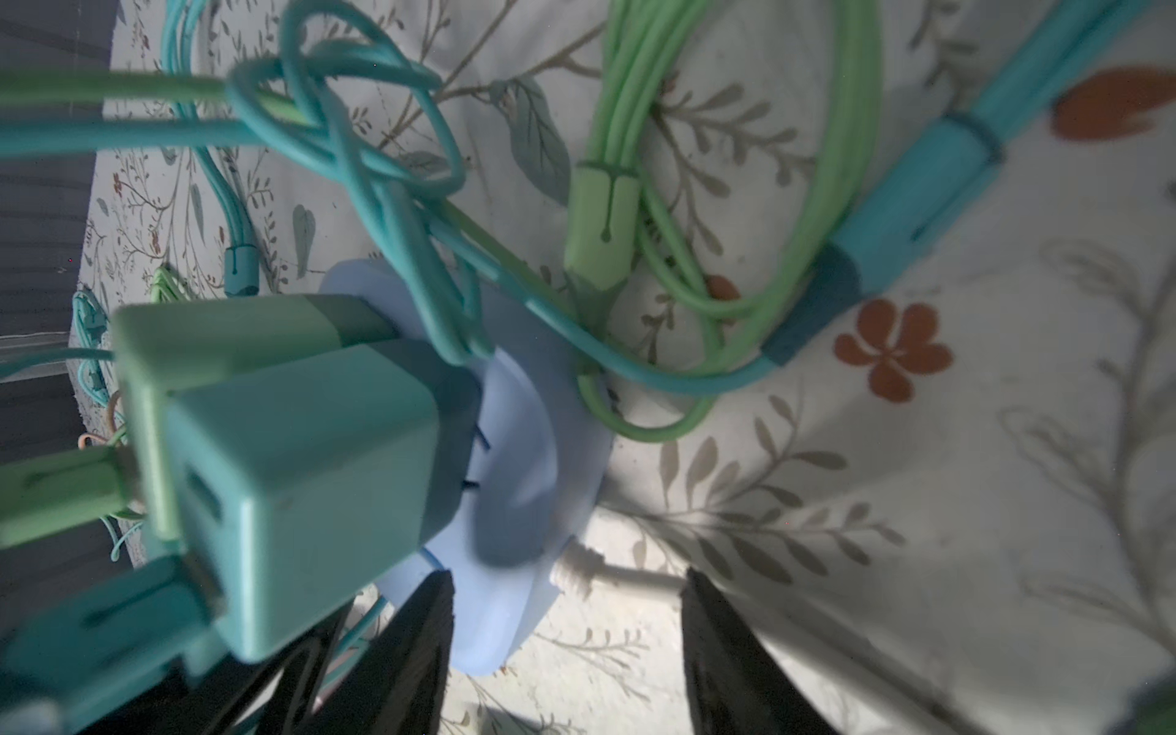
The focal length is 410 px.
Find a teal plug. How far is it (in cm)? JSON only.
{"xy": [320, 450], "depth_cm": 6.0}
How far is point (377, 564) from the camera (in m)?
0.080
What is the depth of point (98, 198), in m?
0.350
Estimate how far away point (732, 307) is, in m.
0.086
